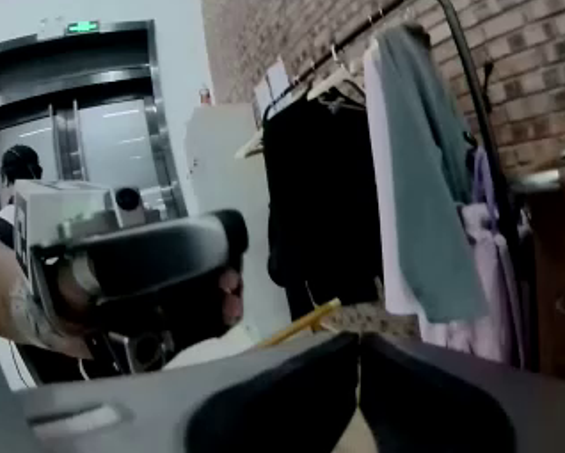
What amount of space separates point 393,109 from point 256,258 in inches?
61.46

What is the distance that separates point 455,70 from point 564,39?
1.046ft

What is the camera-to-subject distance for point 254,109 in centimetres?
184.9

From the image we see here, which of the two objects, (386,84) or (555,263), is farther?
(386,84)

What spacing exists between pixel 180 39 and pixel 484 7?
2.89 m

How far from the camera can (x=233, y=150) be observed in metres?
1.82

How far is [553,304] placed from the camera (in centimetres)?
24.1

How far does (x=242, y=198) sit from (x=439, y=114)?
1510 mm

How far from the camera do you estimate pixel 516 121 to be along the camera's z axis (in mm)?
490

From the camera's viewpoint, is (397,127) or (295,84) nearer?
(397,127)

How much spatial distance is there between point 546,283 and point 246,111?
74.84 inches

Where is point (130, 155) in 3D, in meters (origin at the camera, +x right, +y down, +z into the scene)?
(-1.487, -0.645, 2.533)

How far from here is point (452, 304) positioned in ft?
1.17

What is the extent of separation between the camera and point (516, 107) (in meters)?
0.48

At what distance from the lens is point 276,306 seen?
5.805ft

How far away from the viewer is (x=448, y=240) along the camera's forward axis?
34.3 centimetres

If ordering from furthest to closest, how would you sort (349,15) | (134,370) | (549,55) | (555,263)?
(349,15) → (549,55) → (555,263) → (134,370)

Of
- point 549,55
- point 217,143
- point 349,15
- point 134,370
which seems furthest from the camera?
point 217,143

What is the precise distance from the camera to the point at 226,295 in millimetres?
165

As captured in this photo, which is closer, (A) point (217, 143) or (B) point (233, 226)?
(B) point (233, 226)

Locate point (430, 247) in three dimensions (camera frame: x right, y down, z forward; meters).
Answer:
(0.224, 0.037, 0.370)

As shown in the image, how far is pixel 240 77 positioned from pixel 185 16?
139.6 cm

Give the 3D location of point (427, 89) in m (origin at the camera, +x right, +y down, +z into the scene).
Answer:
(0.260, -0.259, 0.414)
